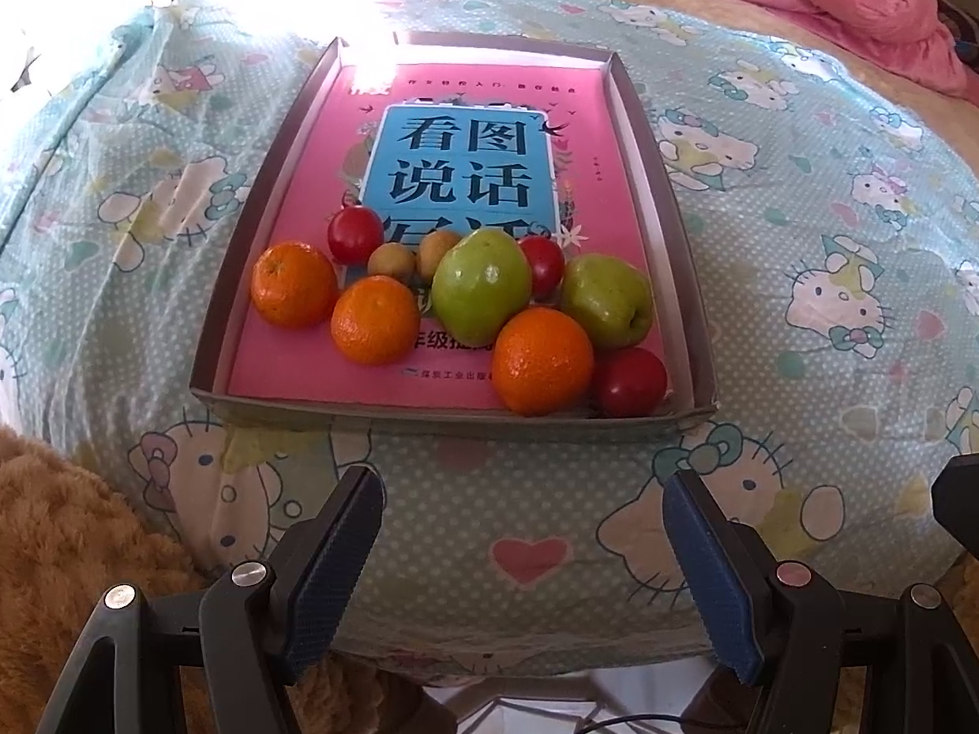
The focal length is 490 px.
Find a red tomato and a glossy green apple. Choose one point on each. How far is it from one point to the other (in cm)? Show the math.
Red tomato: pixel (354, 233), depth ≈ 22.0 cm
Glossy green apple: pixel (481, 282), depth ≈ 19.1 cm
Gap in the image plane ≈ 7.2 cm
Depth gap = 22.0 - 19.1 = 2.9 cm
Total distance = √(gap in the image plane² + depth gap²) = √(7.2² + 2.9²) = 7.8 cm
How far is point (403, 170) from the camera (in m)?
0.271
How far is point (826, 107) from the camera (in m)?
0.437
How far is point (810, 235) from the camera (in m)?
0.314
